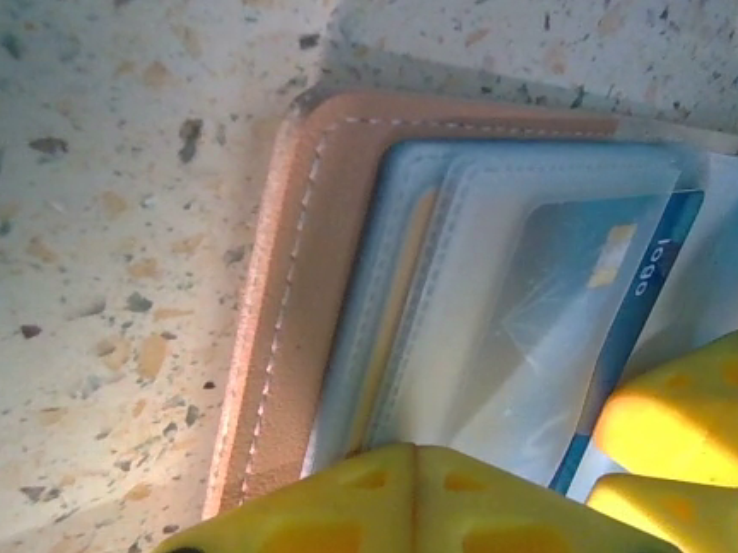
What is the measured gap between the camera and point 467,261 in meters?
0.083

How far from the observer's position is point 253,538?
0.068 metres

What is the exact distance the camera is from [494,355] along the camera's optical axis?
0.097 meters

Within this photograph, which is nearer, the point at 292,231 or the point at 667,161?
the point at 292,231

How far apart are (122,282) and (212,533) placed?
0.027 m

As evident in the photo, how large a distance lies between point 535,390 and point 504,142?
48 mm

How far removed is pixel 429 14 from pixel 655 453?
0.347 feet

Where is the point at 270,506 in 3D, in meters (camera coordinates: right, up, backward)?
(-0.011, -0.025, -0.074)

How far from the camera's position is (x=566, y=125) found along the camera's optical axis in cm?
9.2

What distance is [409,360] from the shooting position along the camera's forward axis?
86 mm

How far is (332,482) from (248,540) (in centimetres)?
1.4

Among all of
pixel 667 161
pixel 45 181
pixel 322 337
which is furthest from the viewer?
pixel 667 161

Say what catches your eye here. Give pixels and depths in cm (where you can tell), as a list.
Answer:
- clear plastic sleeve [542,282]
- speckled table [64,86]: 5.4 cm
- card holder [286,308]: 7.2 cm

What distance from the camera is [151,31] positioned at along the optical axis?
2.21 inches

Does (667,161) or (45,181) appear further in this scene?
(667,161)

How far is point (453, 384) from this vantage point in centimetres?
9.4

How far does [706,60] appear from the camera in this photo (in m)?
0.111

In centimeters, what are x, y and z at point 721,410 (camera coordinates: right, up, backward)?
(6.8, -2.6, -12.6)
